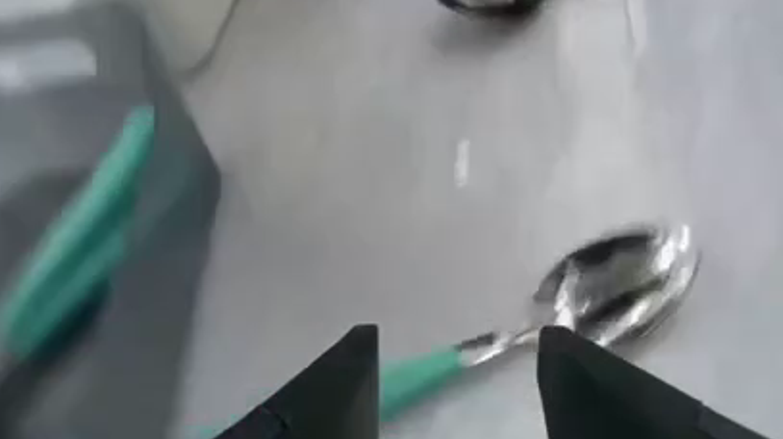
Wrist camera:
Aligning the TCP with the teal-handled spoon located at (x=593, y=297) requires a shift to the right.
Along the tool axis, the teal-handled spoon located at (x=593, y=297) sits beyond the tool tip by 4 inches.
